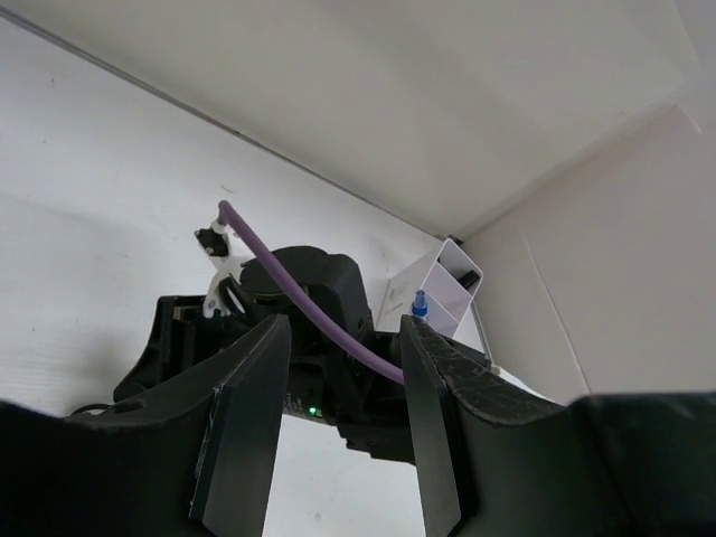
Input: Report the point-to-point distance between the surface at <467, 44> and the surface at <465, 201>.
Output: 15.0 inches
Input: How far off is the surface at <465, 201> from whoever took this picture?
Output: 38.1 inches
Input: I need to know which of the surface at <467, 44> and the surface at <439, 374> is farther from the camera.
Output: The surface at <467, 44>
